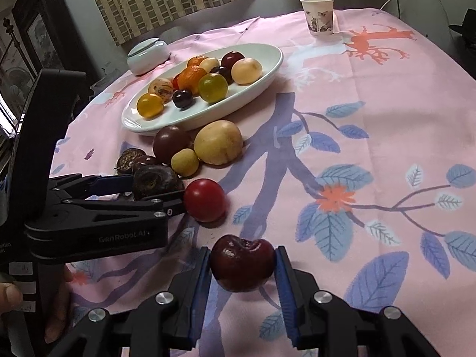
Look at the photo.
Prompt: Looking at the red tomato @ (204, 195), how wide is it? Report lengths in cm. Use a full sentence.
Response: The width of the red tomato @ (204, 195) is 3.0 cm.

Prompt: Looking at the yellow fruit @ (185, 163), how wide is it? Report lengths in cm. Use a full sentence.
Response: The width of the yellow fruit @ (185, 163) is 2.5 cm.

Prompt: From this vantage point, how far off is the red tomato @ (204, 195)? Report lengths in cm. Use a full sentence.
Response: The red tomato @ (204, 195) appears at a camera distance of 16.0 cm.

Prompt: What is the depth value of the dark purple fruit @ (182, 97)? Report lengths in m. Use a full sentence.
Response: Measured from the camera, the dark purple fruit @ (182, 97) is 0.292 m away.

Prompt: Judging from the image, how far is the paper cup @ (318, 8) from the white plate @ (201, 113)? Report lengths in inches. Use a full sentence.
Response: Measured in 3D, the distance from the paper cup @ (318, 8) to the white plate @ (201, 113) is 14.4 in.

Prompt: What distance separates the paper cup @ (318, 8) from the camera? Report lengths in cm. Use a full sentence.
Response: Looking through the camera, the paper cup @ (318, 8) is about 34.0 cm away.

